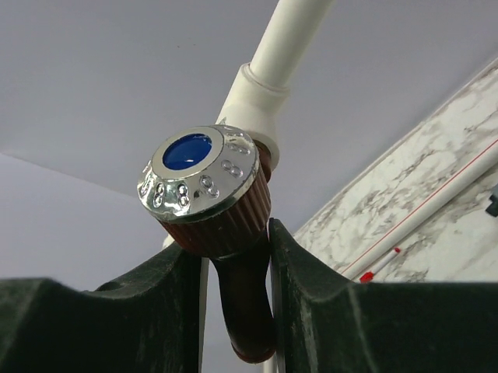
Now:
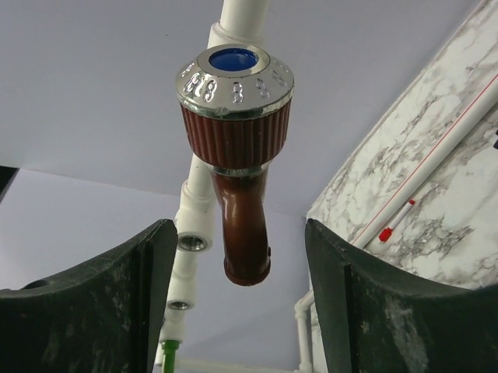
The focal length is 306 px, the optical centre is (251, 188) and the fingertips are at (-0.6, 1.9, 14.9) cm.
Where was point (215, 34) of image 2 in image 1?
[242, 77]
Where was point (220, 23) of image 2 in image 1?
[250, 66]
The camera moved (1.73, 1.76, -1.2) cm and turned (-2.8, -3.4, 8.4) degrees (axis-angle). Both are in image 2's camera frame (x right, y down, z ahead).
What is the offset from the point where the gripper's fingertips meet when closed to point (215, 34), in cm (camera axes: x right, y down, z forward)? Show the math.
Same point in image 1: (242, 77)
Lens distortion: small
Corrected for the turn = (242, 77) rotated by (2.8, 3.4, -8.4) degrees = (243, 61)
Disparity in x = 243 - 215 = 28 px
Pixels from centre = 243 - 251 = -8 px
Depth = (focal length * move right - pixels from centre * move ahead) / disparity = (306 * 1.73 - (-8) * (-1.2)) / 28 = (529.38 - 9.6) / 28 = 519.78 / 28 = 18.6 cm
Right of the camera = (x - centre x) * depth / focal length = (215 - 251) * 18.6 / 306 = -2.2 cm
Down from the camera = (y - centre y) * depth / focal length = (34 - 188) * 18.6 / 306 = -9.4 cm
Offset = (right, down, depth) - fingertips = (-2.2, -9.4, 18.6) - (-0.6, 1.9, 14.9) = (-1.6, -11.3, 3.7) cm
Between the fingers? no
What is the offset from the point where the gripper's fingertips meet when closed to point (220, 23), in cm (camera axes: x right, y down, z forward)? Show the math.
Same point in image 1: (250, 66)
Lens distortion: small
Corrected for the turn = (250, 66) rotated by (2.8, 3.4, -8.4) degrees = (249, 49)
Disparity in x = 249 - 220 = 29 px
Pixels from centre = 249 - 251 = -2 px
Depth = (focal length * move right - pixels from centre * move ahead) / disparity = (306 * 1.73 - (-2) * (-1.2)) / 29 = (529.38 - 2.4) / 29 = 526.98 / 29 = 18.2 cm
Right of the camera = (x - centre x) * depth / focal length = (220 - 251) * 18.2 / 306 = -1.8 cm
Down from the camera = (y - centre y) * depth / focal length = (23 - 188) * 18.2 / 306 = -9.8 cm
Offset = (right, down, depth) - fingertips = (-1.8, -9.8, 18.2) - (-0.6, 1.9, 14.9) = (-1.2, -11.7, 3.3) cm
Between the fingers? no
